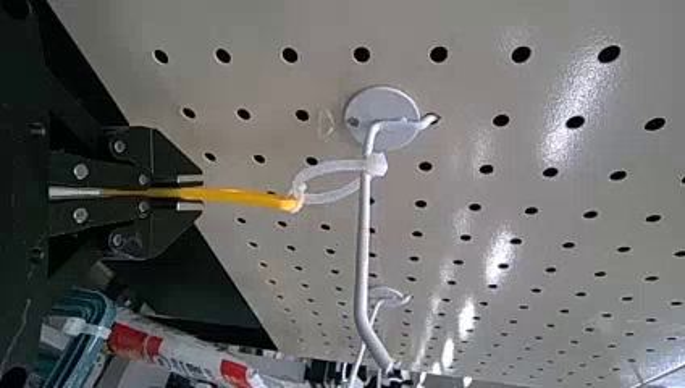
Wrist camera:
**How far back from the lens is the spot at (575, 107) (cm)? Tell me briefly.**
In this image, the depth of the spot at (575, 107) is roughly 13.7 centimetres.

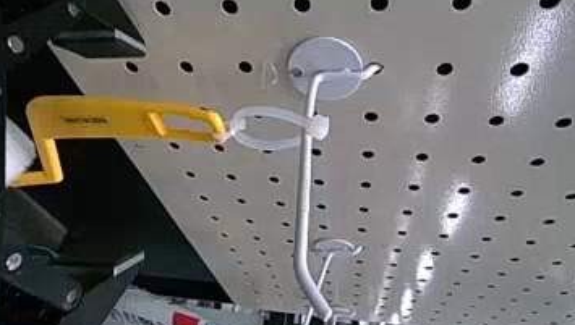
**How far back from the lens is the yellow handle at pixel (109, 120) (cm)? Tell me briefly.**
In this image, the depth of the yellow handle at pixel (109, 120) is roughly 15.0 centimetres.

